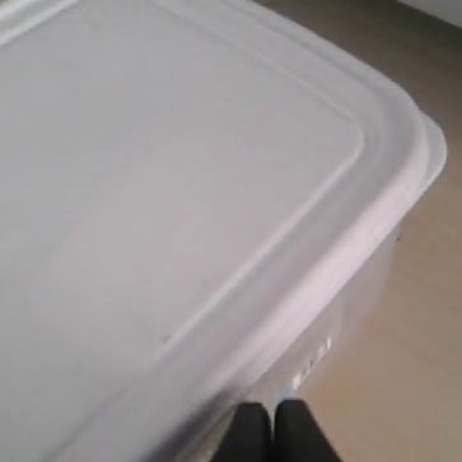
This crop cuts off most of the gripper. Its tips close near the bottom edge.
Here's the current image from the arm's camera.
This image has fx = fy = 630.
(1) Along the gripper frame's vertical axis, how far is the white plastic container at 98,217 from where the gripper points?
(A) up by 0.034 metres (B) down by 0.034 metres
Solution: A
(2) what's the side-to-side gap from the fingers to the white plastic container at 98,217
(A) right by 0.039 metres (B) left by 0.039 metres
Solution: B
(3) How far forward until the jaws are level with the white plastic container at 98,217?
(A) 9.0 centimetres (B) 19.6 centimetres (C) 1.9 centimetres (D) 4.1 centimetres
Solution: D
